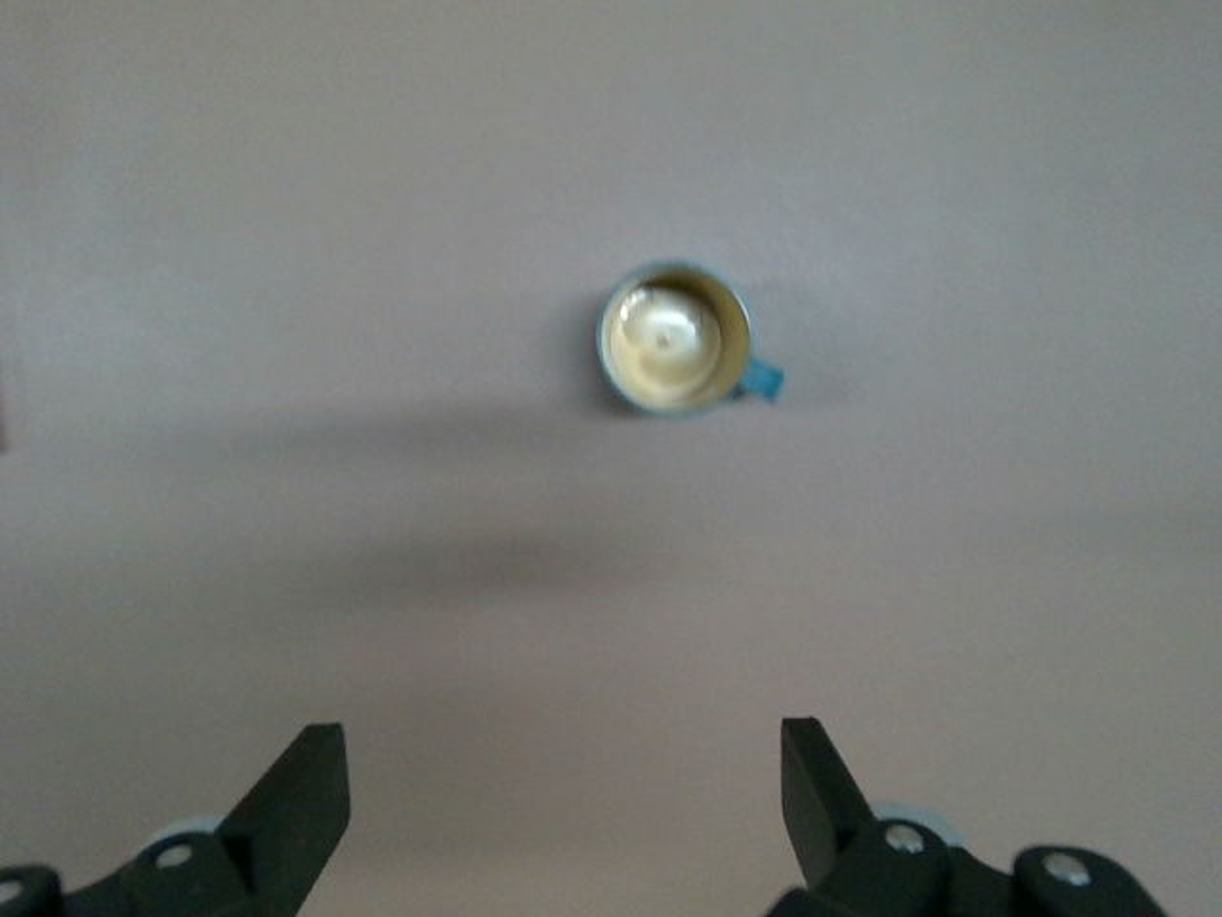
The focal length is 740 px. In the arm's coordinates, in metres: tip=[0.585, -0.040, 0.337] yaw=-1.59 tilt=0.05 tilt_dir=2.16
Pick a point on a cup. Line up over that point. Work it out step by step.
Cup: at (673, 339)
Spot straight below the gripper: (614, 478)
Error right in the picture ≈ 0.039 m
Error up in the picture ≈ 0.092 m
Picture right, in the arm's axes = (cos(yaw), sin(yaw)) = (cos(-1.59), sin(-1.59)) = (-0.019, -1.000)
Picture up, in the arm's axes = (-sin(yaw), cos(yaw)) = (1.000, -0.019)
Move = error right × picture right + error up × picture up = 0.039 × (-0.019, -1.000) + 0.092 × (1.000, -0.019) = (0.091, -0.041) m
Target = tip + move = (0.585, -0.040) + (0.091, -0.041) = (0.676, -0.081) m
Length of the move = √(0.091² + (-0.041)²) = 0.100 m
Lined up before the move (within 0.02 m)? 0.100 ≥ 0.02, so no
